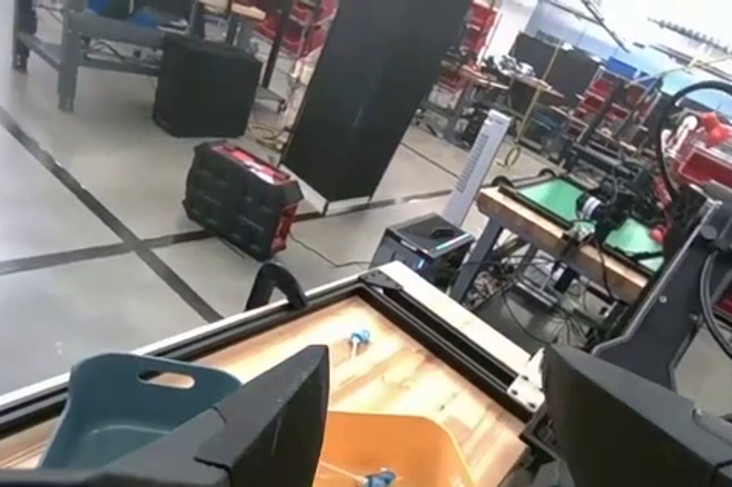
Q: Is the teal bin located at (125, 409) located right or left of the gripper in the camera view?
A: Left
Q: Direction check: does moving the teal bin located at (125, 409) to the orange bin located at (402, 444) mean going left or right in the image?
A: Right
